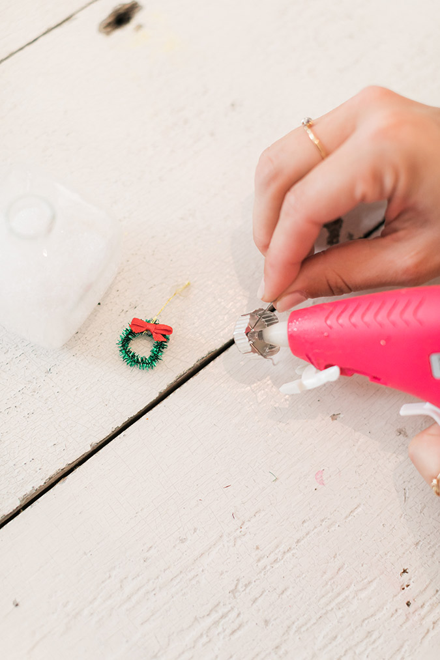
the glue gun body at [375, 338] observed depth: 31.6cm
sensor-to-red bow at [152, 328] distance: 36.1cm
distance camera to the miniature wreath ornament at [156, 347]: 36.2cm
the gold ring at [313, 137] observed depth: 32.3cm
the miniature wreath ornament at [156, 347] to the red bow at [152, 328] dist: 0.9cm
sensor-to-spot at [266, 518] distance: 34.5cm
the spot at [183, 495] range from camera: 34.9cm
